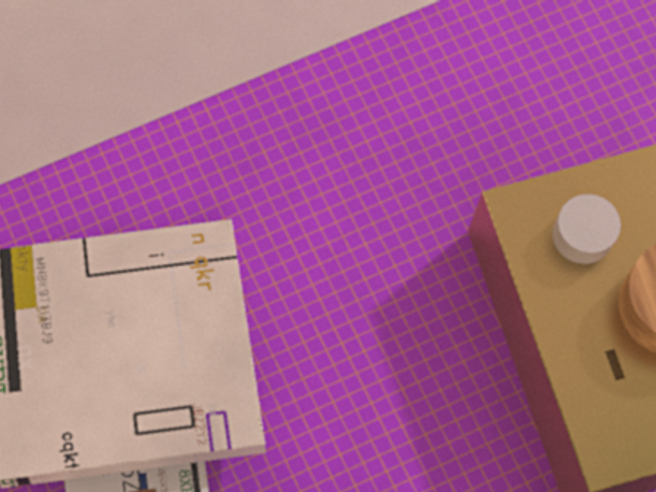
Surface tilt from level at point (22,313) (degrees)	10 degrees
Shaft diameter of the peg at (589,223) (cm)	2.8 centimetres
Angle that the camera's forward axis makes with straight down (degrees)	21 degrees
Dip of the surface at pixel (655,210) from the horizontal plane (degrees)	0 degrees
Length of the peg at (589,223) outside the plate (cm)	1.5 centimetres
